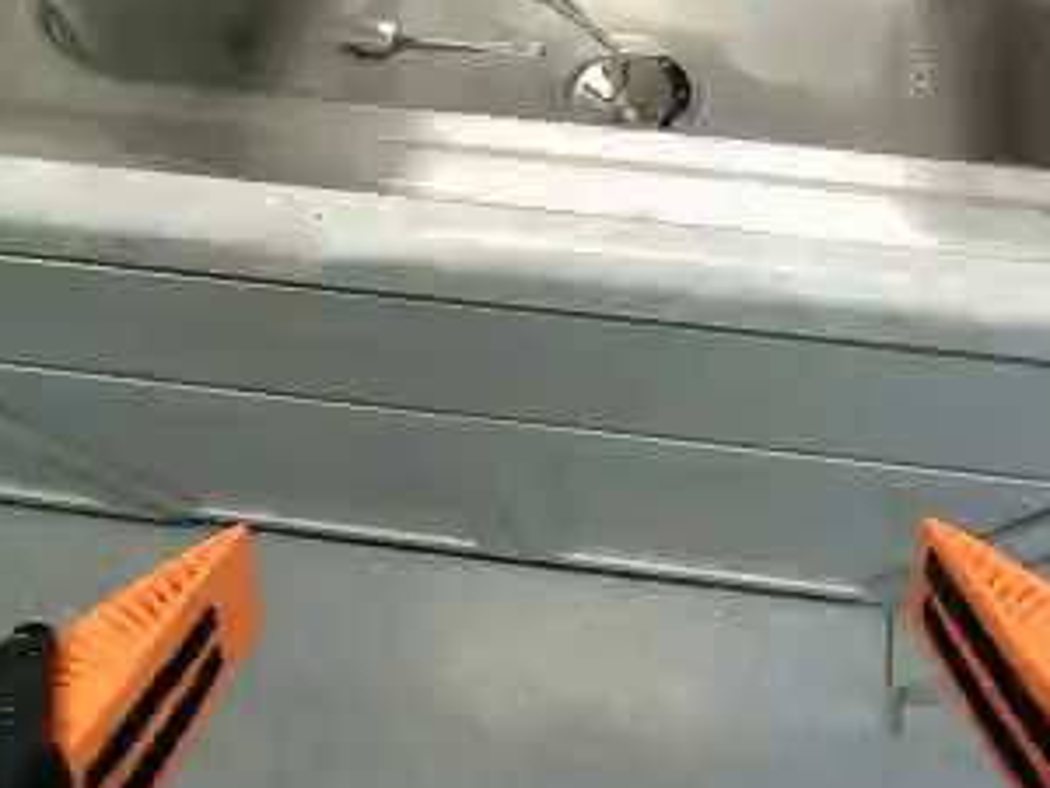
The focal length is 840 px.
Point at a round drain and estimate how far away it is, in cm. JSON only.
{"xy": [642, 92], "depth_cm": 56.9}
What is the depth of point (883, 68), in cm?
57.0
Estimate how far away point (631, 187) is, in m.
0.33
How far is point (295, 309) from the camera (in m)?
0.37
